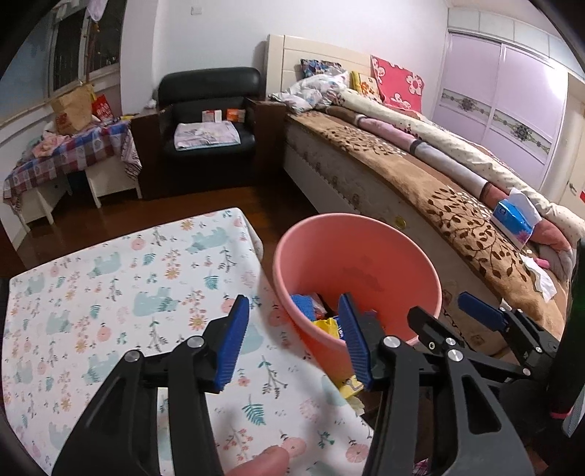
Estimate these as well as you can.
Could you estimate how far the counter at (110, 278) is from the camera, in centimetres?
about 23.7 centimeters

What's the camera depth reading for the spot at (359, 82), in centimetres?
about 155.0 centimeters

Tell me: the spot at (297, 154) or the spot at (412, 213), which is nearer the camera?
the spot at (412, 213)

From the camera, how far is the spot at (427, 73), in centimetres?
about 179.5 centimeters

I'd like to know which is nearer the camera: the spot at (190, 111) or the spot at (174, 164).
the spot at (174, 164)

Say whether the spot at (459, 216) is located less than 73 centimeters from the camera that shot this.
yes

